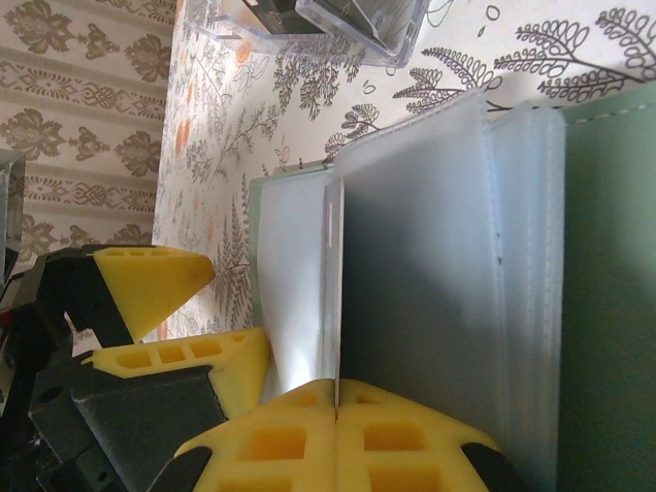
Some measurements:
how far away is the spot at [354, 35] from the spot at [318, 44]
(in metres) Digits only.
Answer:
0.061
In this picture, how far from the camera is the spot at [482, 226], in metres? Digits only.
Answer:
0.075
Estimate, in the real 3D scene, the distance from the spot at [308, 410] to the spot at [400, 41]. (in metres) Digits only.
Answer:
0.096
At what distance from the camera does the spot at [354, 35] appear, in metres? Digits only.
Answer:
0.104
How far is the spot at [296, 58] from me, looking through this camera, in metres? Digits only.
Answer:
0.174
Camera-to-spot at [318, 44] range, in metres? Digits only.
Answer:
0.159
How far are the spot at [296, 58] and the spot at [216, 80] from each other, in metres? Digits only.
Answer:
0.154
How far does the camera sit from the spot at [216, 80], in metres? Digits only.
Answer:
0.303
